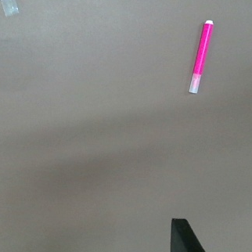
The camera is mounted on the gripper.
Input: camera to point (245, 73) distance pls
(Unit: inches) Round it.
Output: 22 inches.
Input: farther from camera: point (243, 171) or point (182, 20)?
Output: Point (243, 171).
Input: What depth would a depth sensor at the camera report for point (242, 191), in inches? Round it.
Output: 24 inches.
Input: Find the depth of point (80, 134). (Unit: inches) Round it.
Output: 22 inches.
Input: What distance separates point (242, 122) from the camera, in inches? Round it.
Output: 23 inches.
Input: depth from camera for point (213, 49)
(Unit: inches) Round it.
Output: 21 inches.
